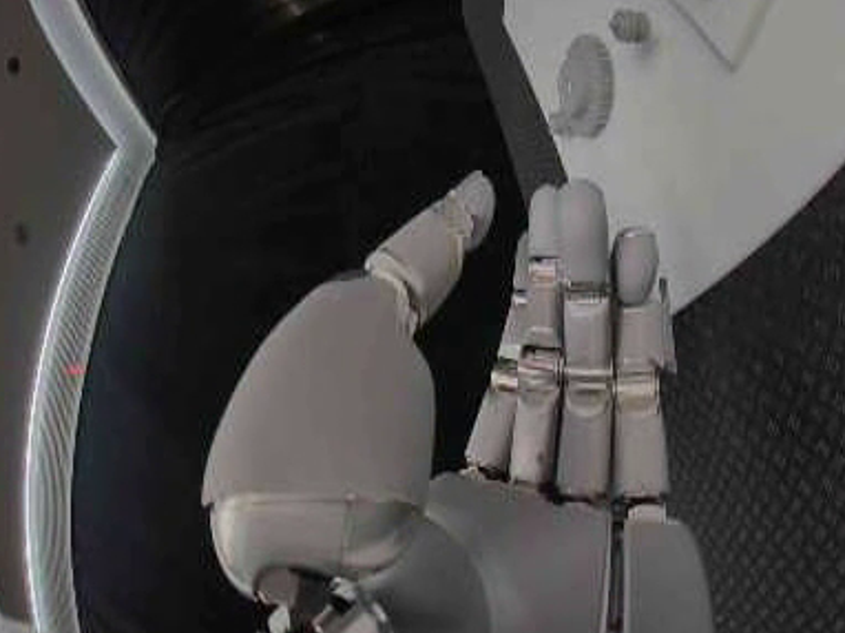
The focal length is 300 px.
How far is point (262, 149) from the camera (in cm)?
105.5
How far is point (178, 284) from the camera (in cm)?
92.8
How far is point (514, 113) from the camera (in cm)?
36.6
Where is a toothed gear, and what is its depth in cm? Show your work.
Location: (585, 80)
Edges: (576, 134), (595, 36)
Size in pixels = √((595 − 576)² + (134 − 36)²) = 100 px
Actual size ≈ 5.9 cm
Depth = focal length × actual size ÷ size in pixels = 300 × 5.9 ÷ 100 = 17.7 cm
